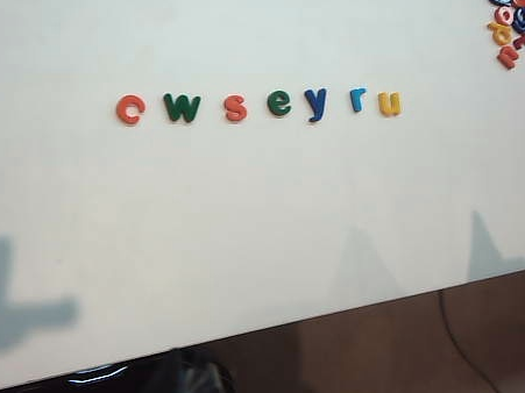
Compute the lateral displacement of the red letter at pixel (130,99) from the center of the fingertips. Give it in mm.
left: 85
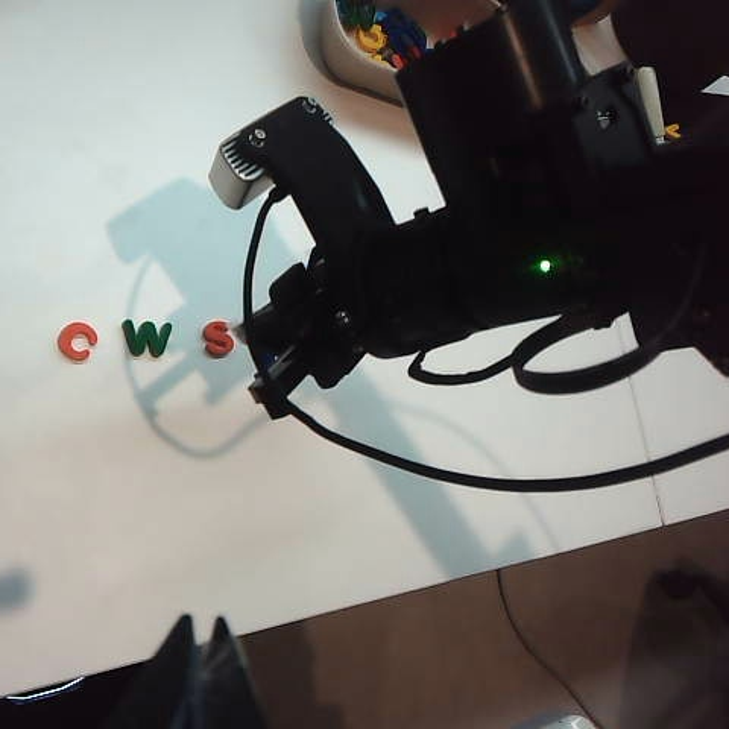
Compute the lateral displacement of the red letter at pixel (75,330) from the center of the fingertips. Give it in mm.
left: 117
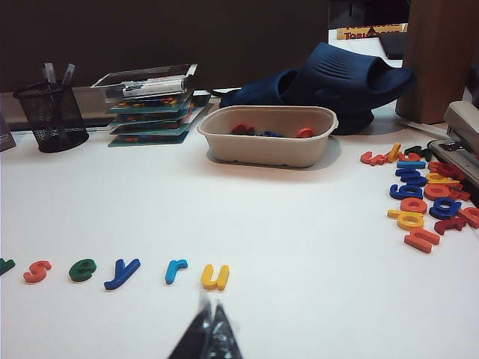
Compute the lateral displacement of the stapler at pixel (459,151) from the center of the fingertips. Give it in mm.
right: 268
